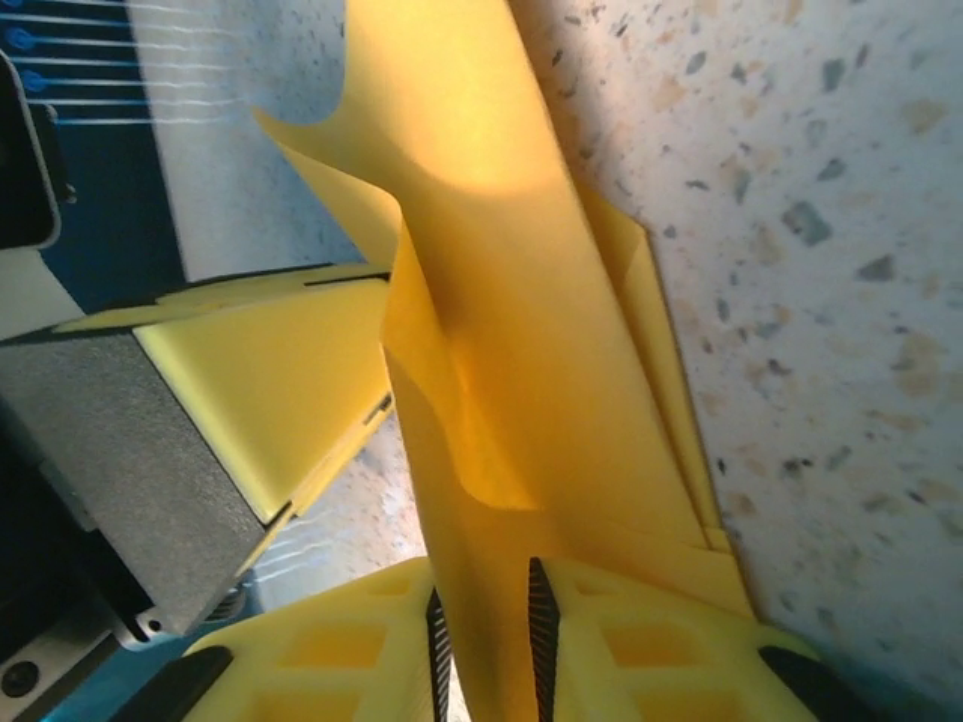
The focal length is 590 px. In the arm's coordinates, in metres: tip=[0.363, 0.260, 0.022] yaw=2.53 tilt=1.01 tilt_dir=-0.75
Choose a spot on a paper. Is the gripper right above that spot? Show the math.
Paper: pixel (530, 346)
Going straight down, the gripper lands at: (492, 585)
Error right in the image: about -0.006 m (as if seen from straight overhead; perspective puts the point's pixel right of the landing spot)
Error up in the image: about 0.036 m
Image right, in the arm's axes = (cos(yaw), sin(yaw)) = (cos(2.53), sin(2.53)) = (-0.819, 0.574)
Image up, in the arm's axes = (-sin(yaw), cos(yaw)) = (-0.574, -0.819)
Move = error right * image right + error up * image up = -0.006 * (-0.819, 0.574) + 0.036 * (-0.574, -0.819) = (-0.016, -0.033) m
Target = tip + move = (0.363, 0.260) + (-0.016, -0.033) = (0.347, 0.227) m
Length of the move = sqrt((-0.016)^2 + (-0.033)^2) = 0.037 m
Lined up (within 0.02 m)? 0.037 >= 0.02, so no
